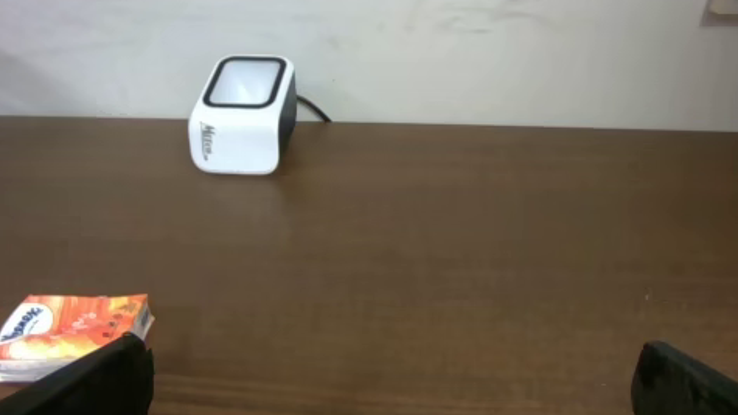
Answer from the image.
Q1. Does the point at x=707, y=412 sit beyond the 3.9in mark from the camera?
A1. No.

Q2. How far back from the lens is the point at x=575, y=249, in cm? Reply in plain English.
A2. Looking through the camera, the point at x=575, y=249 is about 40.1cm away.

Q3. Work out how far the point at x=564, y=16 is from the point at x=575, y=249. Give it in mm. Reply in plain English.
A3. In the real scene, the point at x=564, y=16 and the point at x=575, y=249 are separated by 291mm, point to point.

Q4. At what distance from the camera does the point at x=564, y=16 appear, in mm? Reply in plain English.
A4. The z-distance from the camera to the point at x=564, y=16 is 543mm.

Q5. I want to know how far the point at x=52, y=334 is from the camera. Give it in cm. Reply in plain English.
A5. The point at x=52, y=334 lies at roughly 29.8cm from the camera.

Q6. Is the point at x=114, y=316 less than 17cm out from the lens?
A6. No.

